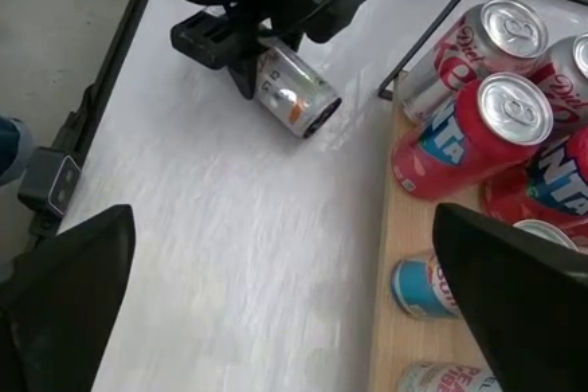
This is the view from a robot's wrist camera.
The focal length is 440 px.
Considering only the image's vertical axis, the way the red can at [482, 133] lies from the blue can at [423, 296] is up.
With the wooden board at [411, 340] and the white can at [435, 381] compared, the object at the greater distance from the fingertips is the wooden board.
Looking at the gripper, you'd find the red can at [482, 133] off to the right in this shot.
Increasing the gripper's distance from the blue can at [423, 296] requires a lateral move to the left.
